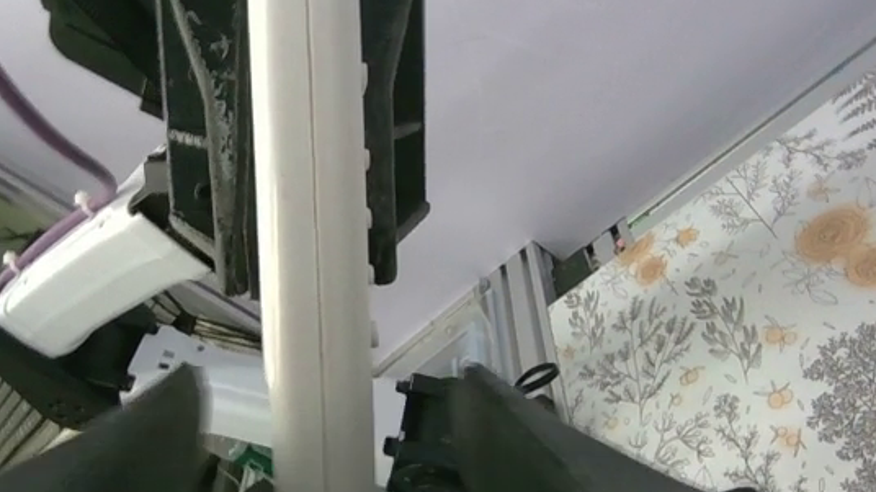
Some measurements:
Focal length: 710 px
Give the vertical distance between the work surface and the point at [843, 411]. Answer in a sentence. Its height is 0.0 inches.
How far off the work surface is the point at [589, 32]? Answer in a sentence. It's 5.2 inches up.
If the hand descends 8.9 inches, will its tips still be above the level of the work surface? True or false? True.
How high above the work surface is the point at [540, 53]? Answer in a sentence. Its height is 5.9 inches.
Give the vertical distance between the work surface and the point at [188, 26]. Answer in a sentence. Its height is 15.8 inches.
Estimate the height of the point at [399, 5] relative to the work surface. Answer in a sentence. It's 14.4 inches up.
